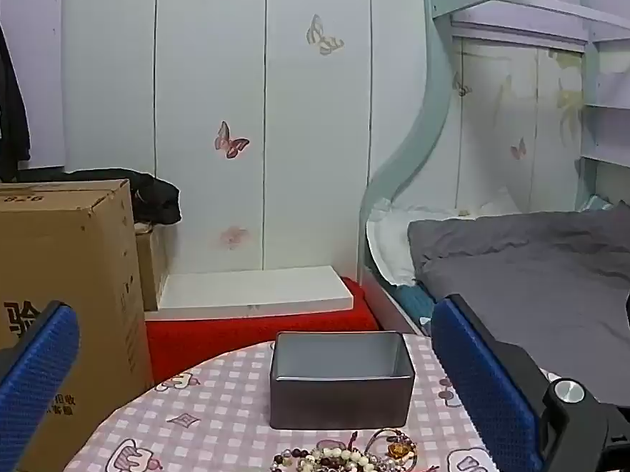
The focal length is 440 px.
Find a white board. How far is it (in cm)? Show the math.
Location: (318, 38)
Edges: (266, 84), (369, 85)
Apparent size = sqrt((369 - 266)^2 + (85 - 84)^2) = 103 px
Physical size ≈ 38.6 cm
Distance = focal length * physical size / apparent size = 440 * 38.6 / 103 = 164.9 cm
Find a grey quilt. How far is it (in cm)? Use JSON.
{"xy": [548, 283], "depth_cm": 106.6}
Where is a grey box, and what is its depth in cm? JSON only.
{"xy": [322, 383], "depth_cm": 38.4}
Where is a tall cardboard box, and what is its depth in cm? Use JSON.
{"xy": [24, 247], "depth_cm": 86.2}
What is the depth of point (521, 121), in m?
1.645
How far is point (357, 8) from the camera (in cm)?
153.5
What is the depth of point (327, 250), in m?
1.683
